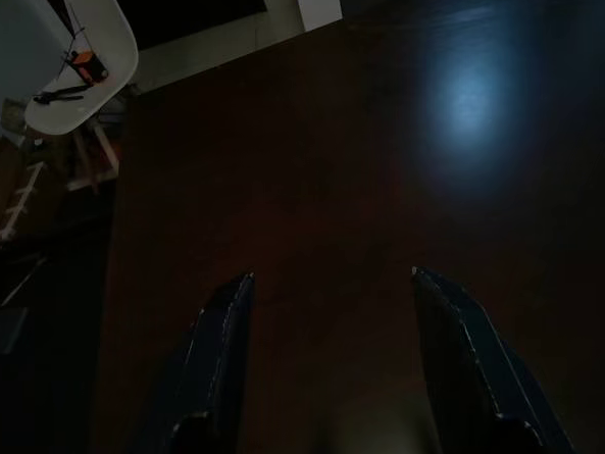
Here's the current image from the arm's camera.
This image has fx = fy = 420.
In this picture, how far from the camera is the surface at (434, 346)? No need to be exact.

approx. 4 in

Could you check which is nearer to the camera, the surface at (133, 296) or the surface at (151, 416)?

the surface at (151, 416)

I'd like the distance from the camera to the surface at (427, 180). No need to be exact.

approx. 12 in

